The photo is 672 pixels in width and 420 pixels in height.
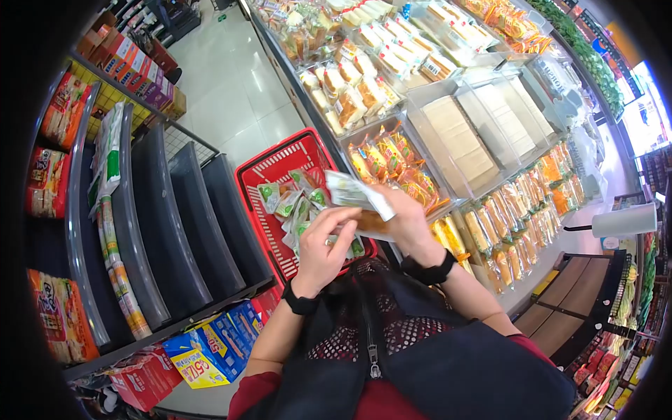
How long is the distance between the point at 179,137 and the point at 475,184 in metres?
1.494

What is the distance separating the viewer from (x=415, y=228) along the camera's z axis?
30.0 cm

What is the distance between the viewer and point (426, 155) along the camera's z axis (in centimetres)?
55.7

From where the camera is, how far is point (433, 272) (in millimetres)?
305

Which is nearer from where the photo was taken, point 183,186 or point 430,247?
point 430,247

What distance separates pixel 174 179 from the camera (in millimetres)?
1111

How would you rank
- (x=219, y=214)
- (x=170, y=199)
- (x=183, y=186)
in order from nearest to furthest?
(x=170, y=199) → (x=183, y=186) → (x=219, y=214)

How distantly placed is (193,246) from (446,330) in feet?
4.380

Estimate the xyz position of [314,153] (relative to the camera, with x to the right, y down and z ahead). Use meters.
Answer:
(-0.087, -0.224, 0.841)

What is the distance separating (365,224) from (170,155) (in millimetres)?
1347

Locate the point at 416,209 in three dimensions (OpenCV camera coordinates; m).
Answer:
(0.119, -0.002, 0.307)

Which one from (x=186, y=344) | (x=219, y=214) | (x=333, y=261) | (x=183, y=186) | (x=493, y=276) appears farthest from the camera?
(x=219, y=214)

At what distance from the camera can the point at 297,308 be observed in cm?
28.8

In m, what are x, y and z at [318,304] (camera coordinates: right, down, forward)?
(-0.026, 0.128, 0.275)

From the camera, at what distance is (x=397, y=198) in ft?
1.020

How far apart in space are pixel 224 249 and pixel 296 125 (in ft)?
3.390

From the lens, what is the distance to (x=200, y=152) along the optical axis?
1.265 meters

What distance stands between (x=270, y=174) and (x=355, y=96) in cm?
47.0

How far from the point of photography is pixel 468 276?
286mm

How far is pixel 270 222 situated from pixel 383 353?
67.2 centimetres

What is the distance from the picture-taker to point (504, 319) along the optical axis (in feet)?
0.802

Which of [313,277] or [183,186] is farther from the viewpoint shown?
[183,186]

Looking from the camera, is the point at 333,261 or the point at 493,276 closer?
the point at 333,261
